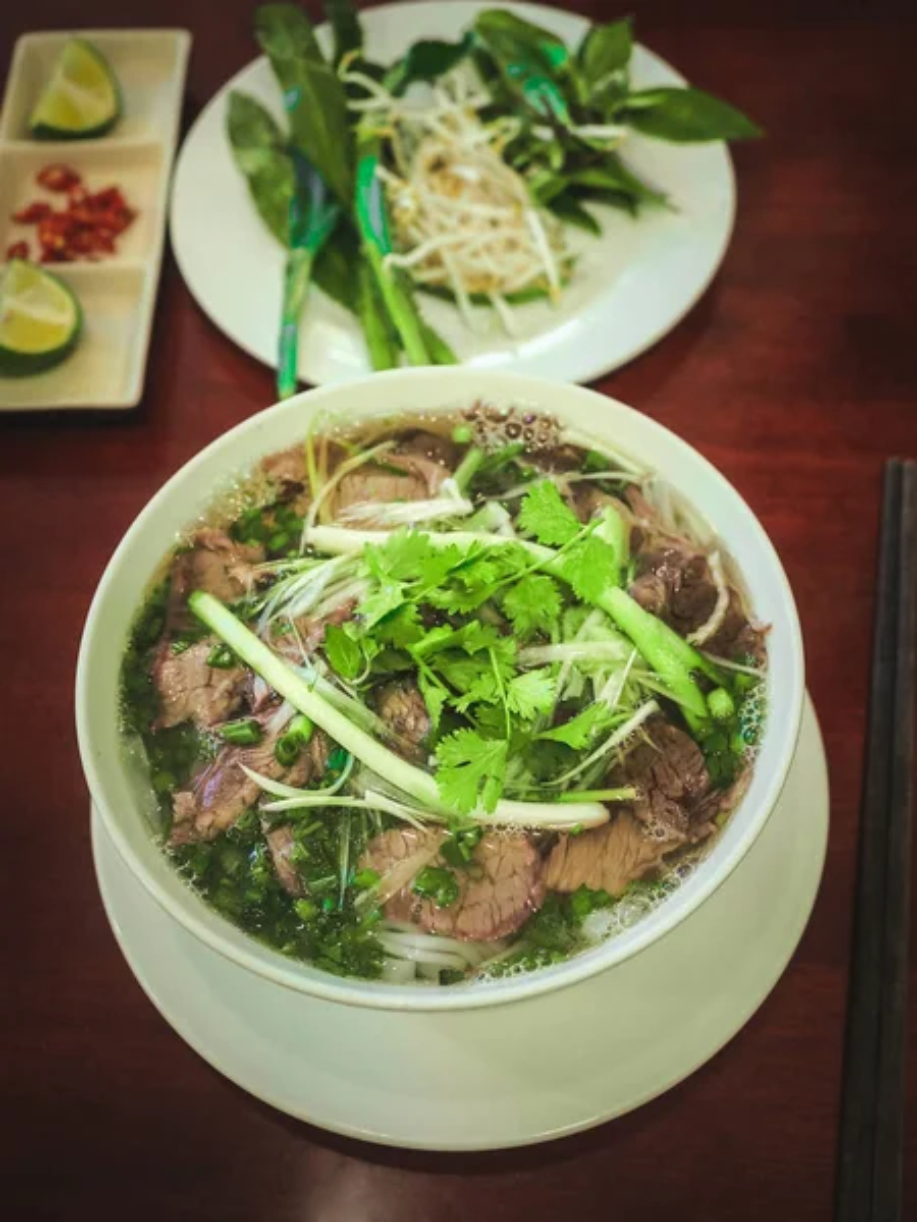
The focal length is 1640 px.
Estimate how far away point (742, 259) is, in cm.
61.4
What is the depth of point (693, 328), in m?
0.598
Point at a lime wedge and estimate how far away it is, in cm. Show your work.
Position in the image: (78, 96)
Edge pixels: (60, 139), (96, 49)
Size in pixels = sqrt((96 - 60)^2 + (139 - 49)^2) = 97 px
Physical size: about 3.8 cm
Depth = focal length * physical size / size in pixels = 1640 * 3.8 / 97 = 64.2 cm
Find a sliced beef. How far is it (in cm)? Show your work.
Position in the image: (479, 882)
Edge pixels: (363, 862), (543, 895)
Size in pixels = sqrt((543 - 363)^2 + (895 - 862)^2) = 183 px
Physical size: about 4.8 cm
Depth = focal length * physical size / size in pixels = 1640 * 4.8 / 183 = 43.0 cm
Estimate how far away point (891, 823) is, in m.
0.479
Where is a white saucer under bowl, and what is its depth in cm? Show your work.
Position in the image: (496, 1043)
Edge pixels: (196, 1049), (789, 958)
Size in pixels = sqrt((789 - 196)^2 + (1049 - 958)^2) = 600 px
Physical size: about 15.8 cm
Depth = focal length * physical size / size in pixels = 1640 * 15.8 / 600 = 43.2 cm
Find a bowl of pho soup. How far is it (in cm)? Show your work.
Position in the image: (439, 687)
Edge pixels: (84, 736), (799, 638)
Size in pixels = sqrt((799 - 84)^2 + (736 - 638)^2) = 722 px
Physical size: about 19.3 cm
Depth = focal length * physical size / size in pixels = 1640 * 19.3 / 722 = 43.8 cm
